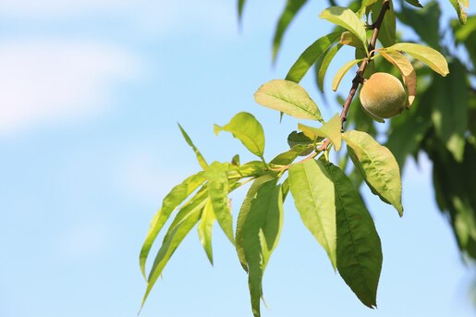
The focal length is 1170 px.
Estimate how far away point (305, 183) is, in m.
0.814
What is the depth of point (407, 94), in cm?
93.2
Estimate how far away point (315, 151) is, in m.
0.873
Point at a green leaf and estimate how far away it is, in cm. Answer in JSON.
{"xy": [357, 239], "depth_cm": 84.5}
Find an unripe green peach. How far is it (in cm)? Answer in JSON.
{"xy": [383, 95], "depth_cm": 89.6}
